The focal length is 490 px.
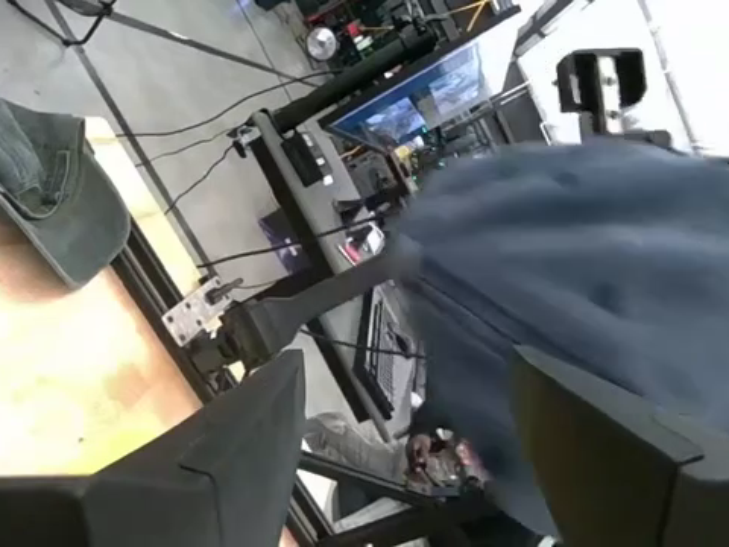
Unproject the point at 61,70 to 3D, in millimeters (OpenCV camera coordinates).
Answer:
(-1333, -891, 2124)

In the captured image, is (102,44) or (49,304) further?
(102,44)

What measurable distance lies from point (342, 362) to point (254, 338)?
0.469 meters

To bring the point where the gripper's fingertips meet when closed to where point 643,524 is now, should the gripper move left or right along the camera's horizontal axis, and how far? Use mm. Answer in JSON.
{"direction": "right", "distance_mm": 28}

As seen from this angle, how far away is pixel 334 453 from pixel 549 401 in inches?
69.77

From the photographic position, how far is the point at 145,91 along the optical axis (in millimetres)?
2685

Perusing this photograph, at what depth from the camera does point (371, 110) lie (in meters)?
1.044

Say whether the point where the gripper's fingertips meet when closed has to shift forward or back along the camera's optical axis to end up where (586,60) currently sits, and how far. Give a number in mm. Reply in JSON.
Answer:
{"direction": "forward", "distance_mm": 193}

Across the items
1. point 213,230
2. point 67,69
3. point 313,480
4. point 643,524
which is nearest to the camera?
point 643,524

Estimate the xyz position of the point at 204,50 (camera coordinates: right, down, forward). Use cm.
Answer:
(-124.0, -171.7, 377.2)

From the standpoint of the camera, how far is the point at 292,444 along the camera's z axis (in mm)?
92

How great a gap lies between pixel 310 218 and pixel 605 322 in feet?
3.064

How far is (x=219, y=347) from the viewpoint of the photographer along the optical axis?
0.678 meters

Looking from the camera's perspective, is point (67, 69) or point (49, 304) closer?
point (49, 304)

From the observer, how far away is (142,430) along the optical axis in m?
0.564

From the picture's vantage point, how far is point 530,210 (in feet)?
0.619

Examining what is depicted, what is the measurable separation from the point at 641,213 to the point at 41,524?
0.200 meters

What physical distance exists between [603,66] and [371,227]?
42.78 inches

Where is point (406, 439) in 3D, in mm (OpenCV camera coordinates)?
(157, 632, 1862)

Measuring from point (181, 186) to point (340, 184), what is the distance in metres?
1.562

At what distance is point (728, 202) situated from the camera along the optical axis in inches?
7.31

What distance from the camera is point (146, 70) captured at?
2.805 metres

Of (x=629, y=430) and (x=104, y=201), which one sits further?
(x=104, y=201)

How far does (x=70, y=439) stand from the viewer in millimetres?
477

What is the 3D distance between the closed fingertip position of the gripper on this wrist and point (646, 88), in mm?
313

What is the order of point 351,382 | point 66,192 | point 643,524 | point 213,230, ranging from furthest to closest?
point 213,230
point 351,382
point 66,192
point 643,524

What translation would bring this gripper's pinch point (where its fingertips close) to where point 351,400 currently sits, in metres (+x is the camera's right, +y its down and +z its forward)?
(-0.038, 0.267, 1.001)
